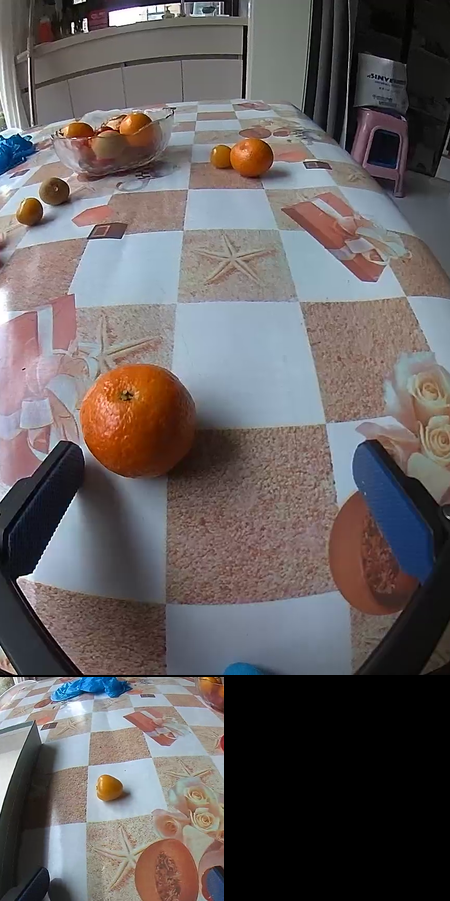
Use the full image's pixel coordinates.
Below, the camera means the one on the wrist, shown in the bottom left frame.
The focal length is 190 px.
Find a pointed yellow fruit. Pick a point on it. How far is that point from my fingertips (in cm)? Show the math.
Where the fingertips would meet: pixel (126, 862), depth ≈ 13.1 cm
Pointed yellow fruit: pixel (108, 788), depth ≈ 14.3 cm
Ahead = object depth - fingertip depth = 14.3 - 13.1 = 1.2 cm
Right of the fingertips ≈ -1.4 cm
Down from the fingertips ≈ -5.3 cm
Distance = √(ahead² + right² + down²) = √(1.2² + (-1.4)² + (-5.3)²) = 5.6 cm
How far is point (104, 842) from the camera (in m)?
0.131
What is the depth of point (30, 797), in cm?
16.1
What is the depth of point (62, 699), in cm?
31.0
